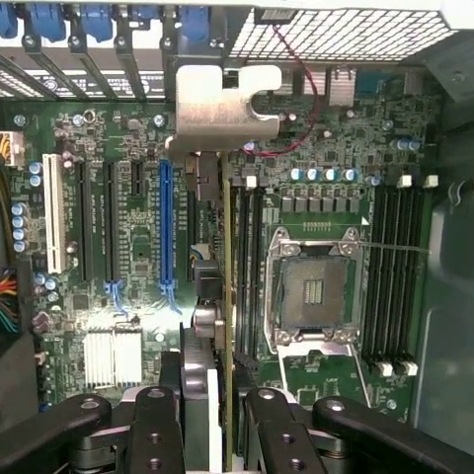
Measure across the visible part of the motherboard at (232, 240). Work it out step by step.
Physical span: about 31.4 cm
Opposite edges: (14, 232), (424, 248)
Span in pixels = sqrt((424 - 14)^2 + (248 - 232)^2) = 410 px
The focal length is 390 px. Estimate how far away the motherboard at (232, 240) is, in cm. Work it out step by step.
Distance = focal length * physical span / span in pixels = 390 * 31.4 / 410 = 29.9 cm
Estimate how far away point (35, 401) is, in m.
0.287
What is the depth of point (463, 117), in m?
0.264
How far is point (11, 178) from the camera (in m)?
0.285
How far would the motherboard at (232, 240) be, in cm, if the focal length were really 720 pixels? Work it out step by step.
Distance = focal length * physical span / span in pixels = 720 * 31.4 / 410 = 55.1 cm
